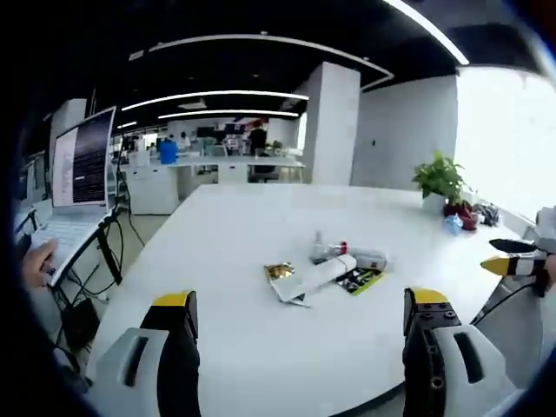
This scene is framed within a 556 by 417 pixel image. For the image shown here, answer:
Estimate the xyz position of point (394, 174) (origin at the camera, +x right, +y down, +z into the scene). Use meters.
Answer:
(1.610, -0.649, 2.663)

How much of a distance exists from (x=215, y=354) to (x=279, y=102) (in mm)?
6310

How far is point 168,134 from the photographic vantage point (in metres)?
4.50

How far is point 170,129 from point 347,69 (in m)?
5.40

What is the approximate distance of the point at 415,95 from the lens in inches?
77.26

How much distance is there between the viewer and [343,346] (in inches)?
8.60

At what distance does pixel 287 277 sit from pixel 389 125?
3262mm

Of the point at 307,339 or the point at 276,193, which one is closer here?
the point at 307,339

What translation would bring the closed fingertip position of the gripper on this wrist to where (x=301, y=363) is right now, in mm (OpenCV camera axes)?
(9, 155, 66)

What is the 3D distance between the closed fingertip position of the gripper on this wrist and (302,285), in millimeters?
220

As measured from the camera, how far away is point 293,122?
5.54 meters

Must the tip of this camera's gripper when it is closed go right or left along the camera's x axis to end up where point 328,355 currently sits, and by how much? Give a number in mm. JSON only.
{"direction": "right", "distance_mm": 49}

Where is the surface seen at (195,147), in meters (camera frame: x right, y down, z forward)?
(-2.938, -1.938, 4.527)

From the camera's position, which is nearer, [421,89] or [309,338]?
[309,338]

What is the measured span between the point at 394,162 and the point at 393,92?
1324 millimetres

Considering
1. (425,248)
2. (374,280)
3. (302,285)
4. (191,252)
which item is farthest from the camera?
(425,248)

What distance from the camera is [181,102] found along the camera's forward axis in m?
4.08

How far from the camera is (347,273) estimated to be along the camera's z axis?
39.0 centimetres

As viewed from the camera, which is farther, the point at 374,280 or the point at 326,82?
the point at 326,82

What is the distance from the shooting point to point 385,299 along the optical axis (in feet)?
1.02

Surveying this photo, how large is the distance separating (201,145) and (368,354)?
563.0cm

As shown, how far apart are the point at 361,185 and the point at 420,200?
2367mm

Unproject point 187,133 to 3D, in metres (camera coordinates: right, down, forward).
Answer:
(-3.499, -2.570, 4.704)

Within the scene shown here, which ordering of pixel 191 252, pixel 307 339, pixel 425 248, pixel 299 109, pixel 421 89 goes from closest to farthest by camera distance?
1. pixel 307 339
2. pixel 191 252
3. pixel 425 248
4. pixel 421 89
5. pixel 299 109

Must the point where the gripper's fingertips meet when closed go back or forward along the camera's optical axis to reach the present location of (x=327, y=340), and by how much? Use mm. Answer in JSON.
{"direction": "forward", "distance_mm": 105}

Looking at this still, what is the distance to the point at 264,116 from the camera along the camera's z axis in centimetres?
528.0

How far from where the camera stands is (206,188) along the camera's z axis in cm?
100.9
